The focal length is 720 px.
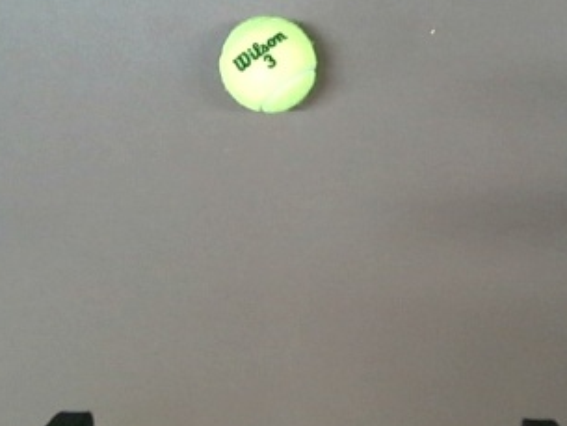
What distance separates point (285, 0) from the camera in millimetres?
539

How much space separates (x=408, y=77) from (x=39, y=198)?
312 millimetres

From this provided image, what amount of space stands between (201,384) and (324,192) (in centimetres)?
19.9

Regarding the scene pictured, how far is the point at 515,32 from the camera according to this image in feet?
1.709

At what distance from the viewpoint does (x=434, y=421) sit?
0.608 meters

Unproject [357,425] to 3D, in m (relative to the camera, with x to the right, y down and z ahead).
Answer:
(0.064, 0.181, 0.618)

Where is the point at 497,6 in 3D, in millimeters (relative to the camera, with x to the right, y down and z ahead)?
(159, -154, 518)

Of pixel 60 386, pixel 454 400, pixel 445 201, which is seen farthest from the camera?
pixel 60 386

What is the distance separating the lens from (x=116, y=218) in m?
0.600

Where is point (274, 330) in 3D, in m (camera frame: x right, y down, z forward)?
(-0.007, 0.097, 0.607)

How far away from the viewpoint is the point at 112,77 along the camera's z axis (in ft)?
1.875

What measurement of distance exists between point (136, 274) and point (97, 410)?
0.132 metres

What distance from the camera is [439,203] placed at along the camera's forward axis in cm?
56.1

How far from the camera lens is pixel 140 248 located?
1.982 feet

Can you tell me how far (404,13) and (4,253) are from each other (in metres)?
0.380

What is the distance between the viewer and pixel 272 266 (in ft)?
1.946

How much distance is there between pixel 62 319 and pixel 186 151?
0.183 metres

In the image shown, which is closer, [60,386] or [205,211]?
[205,211]

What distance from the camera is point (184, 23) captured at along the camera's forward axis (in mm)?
553

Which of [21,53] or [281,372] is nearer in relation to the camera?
[21,53]

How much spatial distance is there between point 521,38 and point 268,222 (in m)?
0.243

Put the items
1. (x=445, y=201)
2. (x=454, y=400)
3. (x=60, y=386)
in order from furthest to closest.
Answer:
(x=60, y=386), (x=454, y=400), (x=445, y=201)
